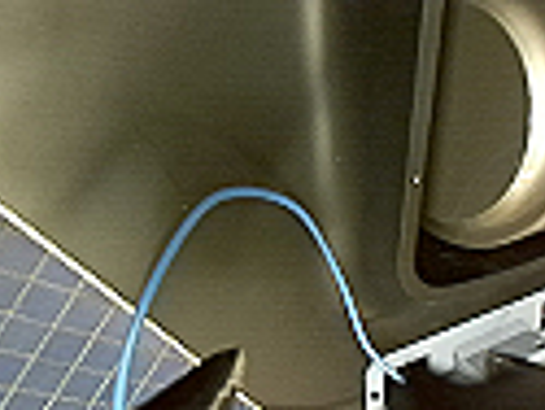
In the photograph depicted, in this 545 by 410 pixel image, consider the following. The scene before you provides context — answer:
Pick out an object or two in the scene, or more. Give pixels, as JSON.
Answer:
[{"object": "blue cable", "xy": [250, 194]}]

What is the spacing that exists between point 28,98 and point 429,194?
17.6 cm

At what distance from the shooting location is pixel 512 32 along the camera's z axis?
0.454 feet

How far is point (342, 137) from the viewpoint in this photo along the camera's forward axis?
194 millimetres

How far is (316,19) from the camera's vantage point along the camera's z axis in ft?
0.585

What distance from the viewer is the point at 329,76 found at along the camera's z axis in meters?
0.186

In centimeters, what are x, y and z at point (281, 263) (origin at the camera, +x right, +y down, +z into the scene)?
(0.5, 3.1, 20.5)

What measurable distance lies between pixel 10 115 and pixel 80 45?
0.036m

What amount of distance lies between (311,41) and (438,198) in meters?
0.095

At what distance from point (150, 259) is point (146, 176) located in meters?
0.037

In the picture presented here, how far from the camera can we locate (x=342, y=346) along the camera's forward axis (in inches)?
9.31

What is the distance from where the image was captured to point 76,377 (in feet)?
1.778

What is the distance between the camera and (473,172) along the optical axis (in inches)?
6.50

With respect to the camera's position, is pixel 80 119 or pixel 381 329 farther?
pixel 381 329

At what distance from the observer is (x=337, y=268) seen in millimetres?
213

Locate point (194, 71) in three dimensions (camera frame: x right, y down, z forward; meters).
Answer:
(-0.033, -0.056, 0.167)

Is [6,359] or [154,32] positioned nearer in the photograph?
[154,32]

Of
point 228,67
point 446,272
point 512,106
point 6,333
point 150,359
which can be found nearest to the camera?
point 512,106
